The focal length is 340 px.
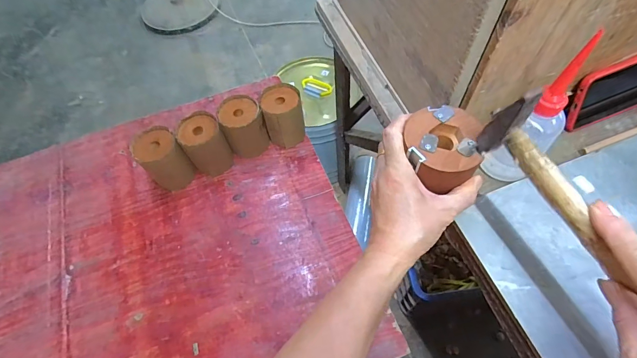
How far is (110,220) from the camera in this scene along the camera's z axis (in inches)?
26.29

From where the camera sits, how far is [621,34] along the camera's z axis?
34.3cm

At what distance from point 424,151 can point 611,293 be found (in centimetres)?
16.9

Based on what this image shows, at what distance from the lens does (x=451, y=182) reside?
0.332 metres

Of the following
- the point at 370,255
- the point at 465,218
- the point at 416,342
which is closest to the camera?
the point at 370,255

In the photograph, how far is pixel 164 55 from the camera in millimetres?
1391

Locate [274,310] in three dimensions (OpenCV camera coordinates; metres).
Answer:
(-0.075, 0.224, 0.583)

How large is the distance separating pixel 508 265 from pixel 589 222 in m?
0.125

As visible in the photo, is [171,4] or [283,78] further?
[171,4]

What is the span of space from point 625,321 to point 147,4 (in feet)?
5.830

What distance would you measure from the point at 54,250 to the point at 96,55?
1.058 meters

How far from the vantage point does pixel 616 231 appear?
0.729 ft

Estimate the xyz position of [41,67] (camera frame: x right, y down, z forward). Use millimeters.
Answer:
(-1117, -452, 1383)

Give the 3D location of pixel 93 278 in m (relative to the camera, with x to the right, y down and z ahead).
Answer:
(-0.406, 0.180, 0.618)

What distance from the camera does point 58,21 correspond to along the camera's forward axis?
1.454m

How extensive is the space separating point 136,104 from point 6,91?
0.533 meters

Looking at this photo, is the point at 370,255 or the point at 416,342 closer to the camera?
the point at 370,255

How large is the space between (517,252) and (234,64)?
128.7 centimetres

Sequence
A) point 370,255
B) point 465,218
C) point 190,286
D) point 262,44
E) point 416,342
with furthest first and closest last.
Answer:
point 262,44 > point 416,342 > point 190,286 > point 465,218 > point 370,255

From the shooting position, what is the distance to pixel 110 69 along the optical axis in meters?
1.348

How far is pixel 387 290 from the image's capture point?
0.305 m

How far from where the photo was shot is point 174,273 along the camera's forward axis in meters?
0.618

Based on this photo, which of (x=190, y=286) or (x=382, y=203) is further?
(x=190, y=286)
